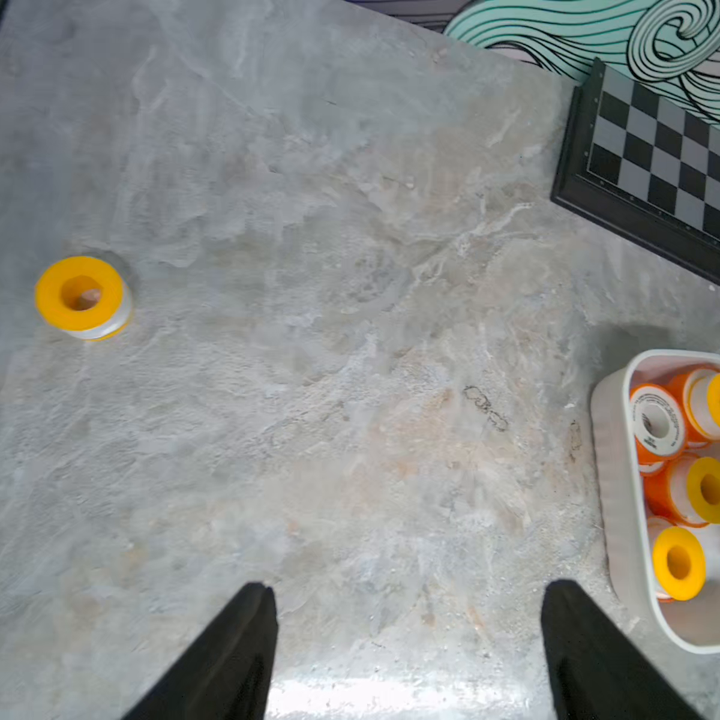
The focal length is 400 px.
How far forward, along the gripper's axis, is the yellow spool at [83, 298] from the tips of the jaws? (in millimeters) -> 264
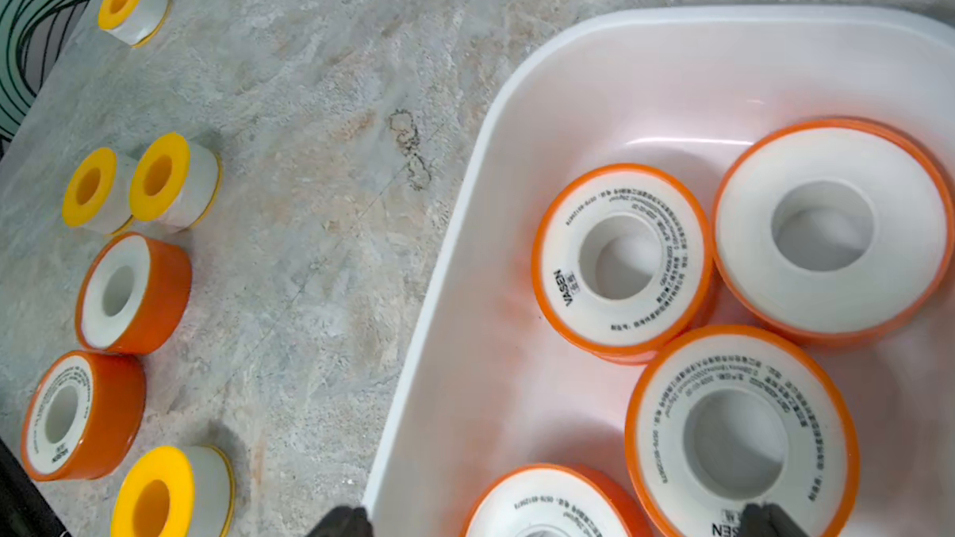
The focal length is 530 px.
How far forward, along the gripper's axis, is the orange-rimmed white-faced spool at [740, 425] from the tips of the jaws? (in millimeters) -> 71
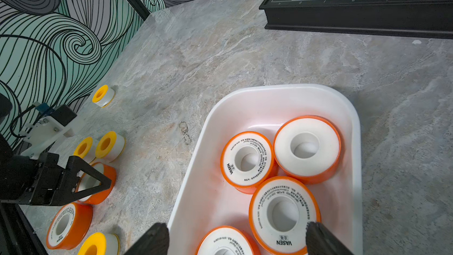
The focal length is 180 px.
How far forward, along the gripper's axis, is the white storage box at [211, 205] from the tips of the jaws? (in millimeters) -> 95
